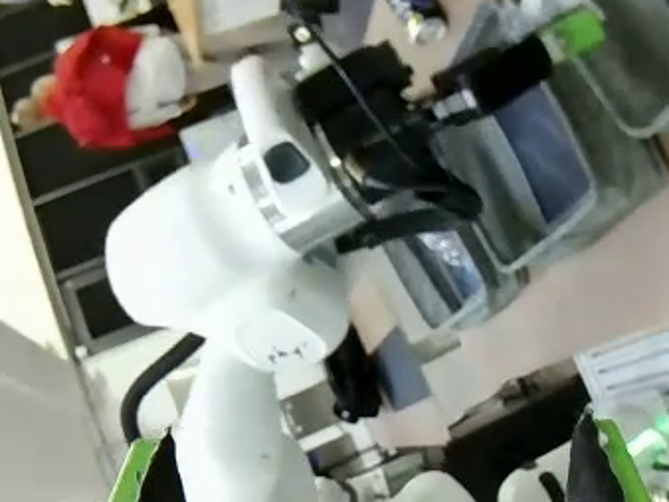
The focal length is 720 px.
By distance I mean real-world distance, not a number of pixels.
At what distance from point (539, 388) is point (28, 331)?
4.86 m

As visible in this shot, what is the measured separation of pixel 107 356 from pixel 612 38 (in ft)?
20.18

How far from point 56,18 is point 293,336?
295.33 inches

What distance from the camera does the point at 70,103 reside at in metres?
3.51

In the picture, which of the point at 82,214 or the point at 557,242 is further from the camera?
the point at 82,214

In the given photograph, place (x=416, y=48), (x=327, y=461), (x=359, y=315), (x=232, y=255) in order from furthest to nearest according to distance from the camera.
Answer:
(x=327, y=461), (x=359, y=315), (x=416, y=48), (x=232, y=255)

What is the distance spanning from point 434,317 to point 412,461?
139.8cm

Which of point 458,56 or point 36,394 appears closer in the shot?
point 458,56

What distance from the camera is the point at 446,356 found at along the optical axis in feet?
8.61

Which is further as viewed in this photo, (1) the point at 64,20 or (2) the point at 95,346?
(1) the point at 64,20

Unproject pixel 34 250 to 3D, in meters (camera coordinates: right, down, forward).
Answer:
(-2.694, -0.012, 6.164)

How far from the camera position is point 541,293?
93.4 cm

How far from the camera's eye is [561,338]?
918mm

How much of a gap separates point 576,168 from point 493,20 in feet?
0.58

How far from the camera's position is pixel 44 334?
5.95m

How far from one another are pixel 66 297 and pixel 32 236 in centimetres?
65.2

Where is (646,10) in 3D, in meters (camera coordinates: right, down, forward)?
(0.252, -0.194, 0.529)

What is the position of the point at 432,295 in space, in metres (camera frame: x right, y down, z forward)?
(0.162, 0.074, 1.195)

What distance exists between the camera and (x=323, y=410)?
20.124 feet

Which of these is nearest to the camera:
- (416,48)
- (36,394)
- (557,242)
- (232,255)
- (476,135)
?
(232,255)

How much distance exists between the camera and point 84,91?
11.593 ft

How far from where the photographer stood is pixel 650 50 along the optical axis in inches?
20.84

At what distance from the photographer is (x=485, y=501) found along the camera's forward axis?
2047 millimetres
